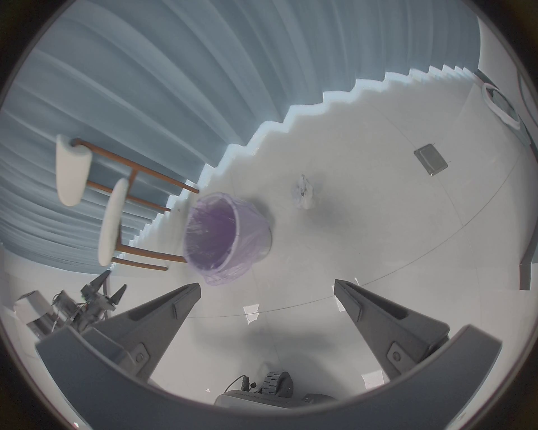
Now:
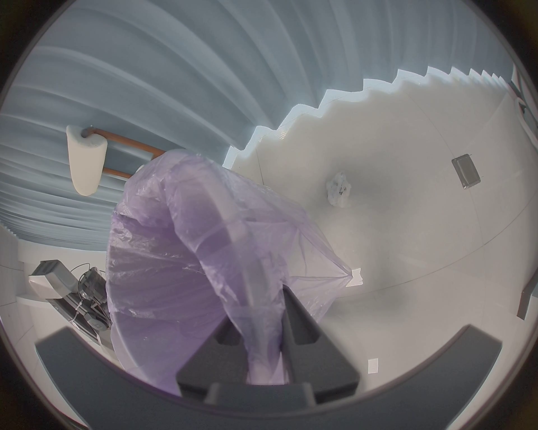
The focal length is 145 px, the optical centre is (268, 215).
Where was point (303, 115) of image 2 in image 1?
[271, 132]
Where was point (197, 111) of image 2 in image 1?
[173, 130]
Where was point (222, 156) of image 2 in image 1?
[198, 173]
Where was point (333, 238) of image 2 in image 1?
[302, 242]
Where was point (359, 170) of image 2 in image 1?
[322, 174]
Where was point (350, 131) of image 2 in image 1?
[313, 141]
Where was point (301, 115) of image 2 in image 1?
[269, 131]
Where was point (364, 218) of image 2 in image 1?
[331, 219]
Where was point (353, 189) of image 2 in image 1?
[318, 192]
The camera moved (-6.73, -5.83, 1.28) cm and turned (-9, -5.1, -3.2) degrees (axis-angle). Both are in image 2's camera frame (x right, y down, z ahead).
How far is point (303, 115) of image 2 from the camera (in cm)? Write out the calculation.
Same point in image 1: (271, 132)
Lens distortion: too large to triangulate
Estimated depth ≈ 61.7 cm
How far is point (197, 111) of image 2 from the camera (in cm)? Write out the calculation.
Same point in image 1: (173, 130)
Lens distortion: too large to triangulate
Estimated depth ≈ 44.5 cm
